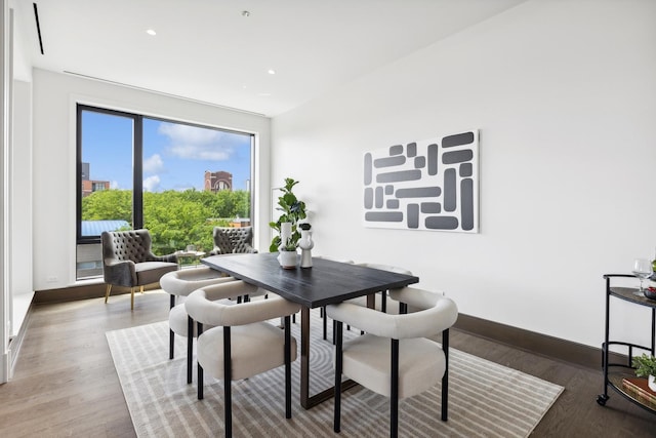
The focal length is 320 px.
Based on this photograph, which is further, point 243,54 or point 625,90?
point 243,54

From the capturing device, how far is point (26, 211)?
3918mm

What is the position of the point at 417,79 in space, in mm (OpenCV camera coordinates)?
(1025, -1593, 3680)

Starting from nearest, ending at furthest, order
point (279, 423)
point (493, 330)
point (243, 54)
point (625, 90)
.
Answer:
point (279, 423)
point (625, 90)
point (493, 330)
point (243, 54)

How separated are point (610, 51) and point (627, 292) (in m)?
1.77

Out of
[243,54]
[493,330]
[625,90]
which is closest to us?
[625,90]

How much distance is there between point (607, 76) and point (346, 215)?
3.05 meters

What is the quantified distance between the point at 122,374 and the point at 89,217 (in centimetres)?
322

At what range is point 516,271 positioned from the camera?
291 centimetres

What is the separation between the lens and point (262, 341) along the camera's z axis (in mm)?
1854

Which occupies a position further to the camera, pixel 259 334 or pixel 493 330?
pixel 493 330

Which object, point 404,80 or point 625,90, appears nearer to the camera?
point 625,90

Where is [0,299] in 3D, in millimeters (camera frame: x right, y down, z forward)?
(-2235, 546, 2197)

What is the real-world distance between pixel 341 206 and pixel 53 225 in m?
3.88

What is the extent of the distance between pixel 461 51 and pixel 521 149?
3.95ft

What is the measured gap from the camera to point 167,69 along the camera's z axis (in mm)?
4098

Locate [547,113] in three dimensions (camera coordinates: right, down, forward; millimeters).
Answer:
(1854, -890, 2715)

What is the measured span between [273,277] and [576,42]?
9.81 feet

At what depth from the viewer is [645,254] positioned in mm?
2275

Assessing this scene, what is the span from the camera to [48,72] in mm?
4227

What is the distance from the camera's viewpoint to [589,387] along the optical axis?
2248 mm

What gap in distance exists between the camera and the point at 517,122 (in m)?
2.89

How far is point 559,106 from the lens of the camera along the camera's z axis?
8.70 feet
